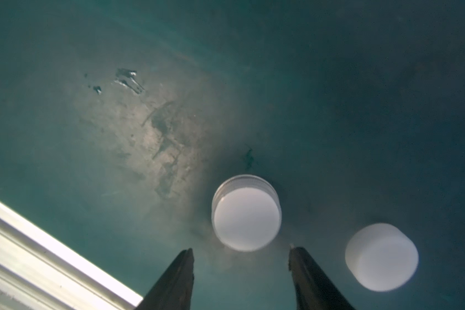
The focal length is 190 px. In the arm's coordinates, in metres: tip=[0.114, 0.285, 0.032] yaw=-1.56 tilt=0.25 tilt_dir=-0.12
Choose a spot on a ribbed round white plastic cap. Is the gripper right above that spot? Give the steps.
Ribbed round white plastic cap: pixel (246, 214)
Spot straight below the gripper: (239, 249)
Gap right in the image ≈ 0.003 m
Gap up in the image ≈ 0.020 m
Image right, in the arm's axes = (cos(yaw), sin(yaw)) = (cos(-1.56), sin(-1.56)) = (0.011, -1.000)
Image up, in the arm's axes = (-sin(yaw), cos(yaw)) = (1.000, 0.011)
Move = gap right × image right + gap up × image up = 0.003 × (0.011, -1.000) + 0.020 × (1.000, 0.011) = (0.020, -0.003) m
Target = tip + move = (0.114, 0.285) + (0.020, -0.003) = (0.134, 0.282) m
Distance to move = √(0.020² + (-0.003)²) = 0.02022 m
Lined up (within 0.02 m)? 0.02022 ≥ 0.02, so no
